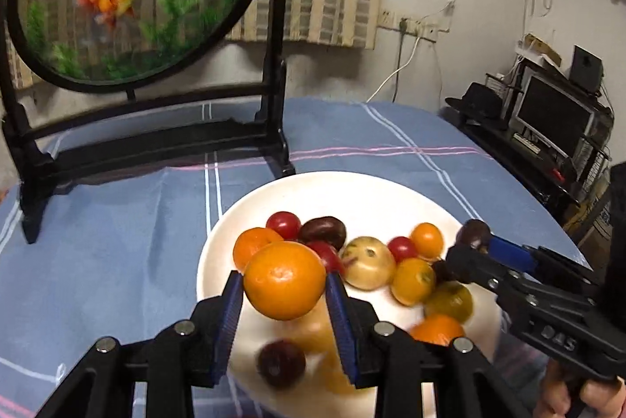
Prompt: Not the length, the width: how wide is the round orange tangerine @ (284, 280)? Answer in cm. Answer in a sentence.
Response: From the image, the width of the round orange tangerine @ (284, 280) is estimated at 3.5 centimeters.

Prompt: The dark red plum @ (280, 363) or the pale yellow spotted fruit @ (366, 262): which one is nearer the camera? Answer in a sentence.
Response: Of the dark red plum @ (280, 363) and the pale yellow spotted fruit @ (366, 262), the shallower in depth is the dark red plum.

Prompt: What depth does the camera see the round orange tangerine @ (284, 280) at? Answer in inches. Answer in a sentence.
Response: From the viewpoint of this photo, the round orange tangerine @ (284, 280) is 4.2 inches away.

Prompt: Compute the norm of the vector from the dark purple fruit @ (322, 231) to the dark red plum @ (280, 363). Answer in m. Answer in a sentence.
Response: The Euclidean distance from the dark purple fruit @ (322, 231) to the dark red plum @ (280, 363) measures 0.107 meters.

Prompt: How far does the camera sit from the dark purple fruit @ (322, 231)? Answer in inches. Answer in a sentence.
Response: In this image, the depth of the dark purple fruit @ (322, 231) is roughly 8.3 inches.

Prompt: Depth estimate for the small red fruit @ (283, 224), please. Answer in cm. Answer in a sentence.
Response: In camera coordinates, the small red fruit @ (283, 224) has a depth of 22.7 centimeters.

